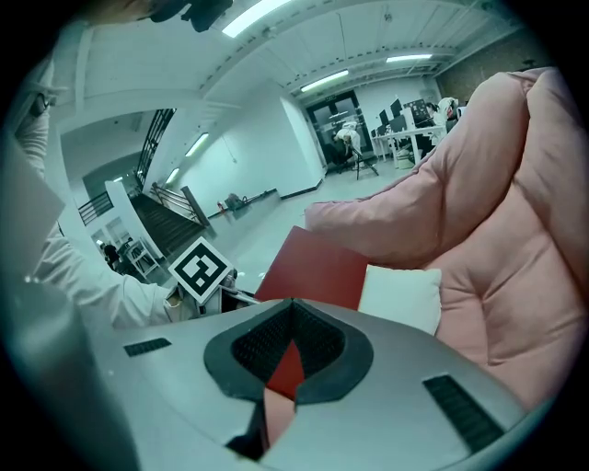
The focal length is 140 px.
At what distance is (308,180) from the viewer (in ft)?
10.064

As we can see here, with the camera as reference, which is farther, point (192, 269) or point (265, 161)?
point (265, 161)

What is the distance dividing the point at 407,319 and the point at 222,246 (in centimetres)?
241.4

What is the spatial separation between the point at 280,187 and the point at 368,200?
319.7cm

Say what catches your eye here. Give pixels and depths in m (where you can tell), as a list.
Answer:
- red cover (317, 267)
- pillow (400, 296): 0.190 m

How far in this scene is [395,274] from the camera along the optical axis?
0.740 ft

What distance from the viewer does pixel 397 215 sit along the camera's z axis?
26.1 cm

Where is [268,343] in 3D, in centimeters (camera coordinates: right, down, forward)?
(-1.7, 7.0, 7.4)

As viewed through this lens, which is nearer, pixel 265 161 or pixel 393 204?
pixel 393 204

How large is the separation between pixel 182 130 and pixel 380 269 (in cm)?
431.8

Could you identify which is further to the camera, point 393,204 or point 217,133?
point 217,133

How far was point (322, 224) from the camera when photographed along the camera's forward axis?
0.395 m

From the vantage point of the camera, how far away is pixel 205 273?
0.515 feet

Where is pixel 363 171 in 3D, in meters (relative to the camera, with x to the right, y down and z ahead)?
(1.571, -1.433, 2.905)

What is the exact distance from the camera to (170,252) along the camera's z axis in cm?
250.4

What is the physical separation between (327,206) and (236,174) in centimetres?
376.9

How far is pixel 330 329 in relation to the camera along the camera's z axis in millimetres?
68

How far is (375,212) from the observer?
0.972 ft
